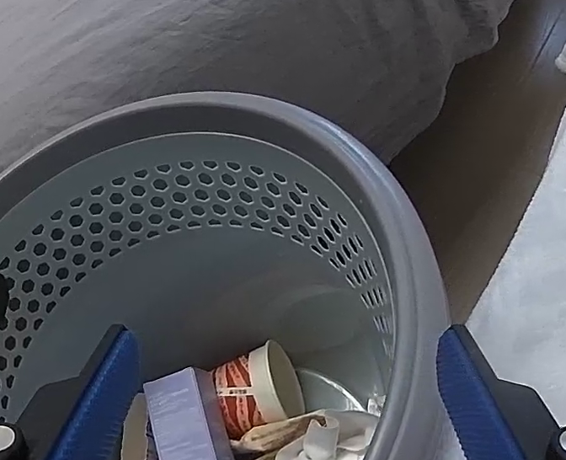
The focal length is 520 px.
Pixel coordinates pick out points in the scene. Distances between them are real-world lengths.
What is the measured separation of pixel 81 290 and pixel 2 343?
0.065 meters

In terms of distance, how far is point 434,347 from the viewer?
0.474 feet

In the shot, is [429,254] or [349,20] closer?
[429,254]

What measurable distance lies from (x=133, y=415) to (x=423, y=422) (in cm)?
28.5

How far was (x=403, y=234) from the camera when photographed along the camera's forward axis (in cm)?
16.9

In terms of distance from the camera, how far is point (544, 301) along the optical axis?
163mm

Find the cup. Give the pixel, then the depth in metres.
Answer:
(256, 387), 0.359 metres

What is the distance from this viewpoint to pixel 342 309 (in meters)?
0.312

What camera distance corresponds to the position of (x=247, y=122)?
0.785 feet

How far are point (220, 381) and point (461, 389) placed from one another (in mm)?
300

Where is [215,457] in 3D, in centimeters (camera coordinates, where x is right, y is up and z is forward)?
(-4.5, -15.2, 32.0)

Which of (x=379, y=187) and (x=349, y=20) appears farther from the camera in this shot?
(x=349, y=20)

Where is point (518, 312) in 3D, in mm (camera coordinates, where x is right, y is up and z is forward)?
(80, -29, 163)

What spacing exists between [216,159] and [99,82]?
112mm

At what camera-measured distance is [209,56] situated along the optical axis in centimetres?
34.8

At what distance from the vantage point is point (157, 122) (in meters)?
0.263

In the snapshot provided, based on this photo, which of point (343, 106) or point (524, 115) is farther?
point (524, 115)

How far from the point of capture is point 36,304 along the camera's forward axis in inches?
11.73
